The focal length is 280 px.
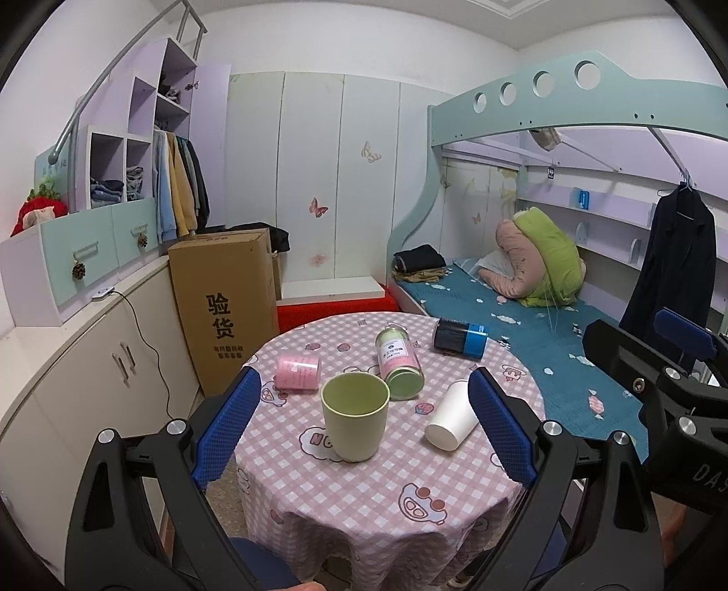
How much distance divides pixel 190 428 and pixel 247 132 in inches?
74.68

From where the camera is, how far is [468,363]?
528mm

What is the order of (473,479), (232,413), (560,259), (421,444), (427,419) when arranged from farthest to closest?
(560,259) > (427,419) > (421,444) > (473,479) > (232,413)

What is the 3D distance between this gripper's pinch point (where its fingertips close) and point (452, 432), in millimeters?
255

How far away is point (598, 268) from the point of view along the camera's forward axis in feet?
4.592

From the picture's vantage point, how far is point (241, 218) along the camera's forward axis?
5.467 ft

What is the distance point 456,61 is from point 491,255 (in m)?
1.607

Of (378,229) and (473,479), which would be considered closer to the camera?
(473,479)

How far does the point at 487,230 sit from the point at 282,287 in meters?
1.672

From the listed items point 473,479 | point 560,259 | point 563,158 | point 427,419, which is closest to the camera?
point 473,479

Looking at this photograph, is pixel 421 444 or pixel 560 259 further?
pixel 560 259

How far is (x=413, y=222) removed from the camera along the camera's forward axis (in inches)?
76.41

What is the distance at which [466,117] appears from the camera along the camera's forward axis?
4.194ft

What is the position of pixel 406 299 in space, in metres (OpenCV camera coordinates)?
(0.256, 0.045, 1.706)

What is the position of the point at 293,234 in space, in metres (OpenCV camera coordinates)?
(-0.473, -0.387, 1.798)

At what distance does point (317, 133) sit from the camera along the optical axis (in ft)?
5.218

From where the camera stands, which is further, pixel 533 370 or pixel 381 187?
pixel 381 187

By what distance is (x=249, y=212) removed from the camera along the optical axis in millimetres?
1666

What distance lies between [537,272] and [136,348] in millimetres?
1968

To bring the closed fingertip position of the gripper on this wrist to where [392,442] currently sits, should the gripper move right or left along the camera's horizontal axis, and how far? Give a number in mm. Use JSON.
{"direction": "right", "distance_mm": 40}

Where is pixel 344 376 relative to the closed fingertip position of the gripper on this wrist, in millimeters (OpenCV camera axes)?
(-25, 70, 208)

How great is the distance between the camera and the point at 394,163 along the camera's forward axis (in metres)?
1.785

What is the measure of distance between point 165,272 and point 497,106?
1709 millimetres

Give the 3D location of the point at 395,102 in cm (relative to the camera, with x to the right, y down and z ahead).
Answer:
(21.5, -132.1, 161.9)

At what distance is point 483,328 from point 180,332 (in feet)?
4.144

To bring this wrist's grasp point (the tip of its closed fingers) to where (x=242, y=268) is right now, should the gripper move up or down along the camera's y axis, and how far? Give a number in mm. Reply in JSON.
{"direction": "up", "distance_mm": 133}

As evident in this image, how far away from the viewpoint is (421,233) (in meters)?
2.002
